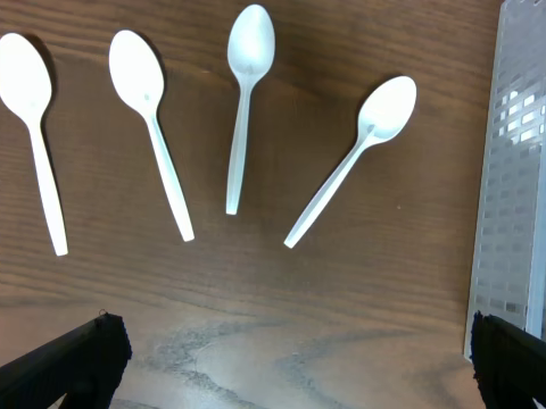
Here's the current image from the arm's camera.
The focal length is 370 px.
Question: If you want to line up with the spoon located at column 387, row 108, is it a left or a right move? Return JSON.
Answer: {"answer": "right"}

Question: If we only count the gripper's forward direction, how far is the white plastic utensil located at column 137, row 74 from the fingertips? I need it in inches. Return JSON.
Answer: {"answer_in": 9.2}

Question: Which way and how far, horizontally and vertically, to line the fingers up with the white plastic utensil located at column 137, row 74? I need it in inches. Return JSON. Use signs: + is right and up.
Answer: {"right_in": -4.9, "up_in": 1.5}

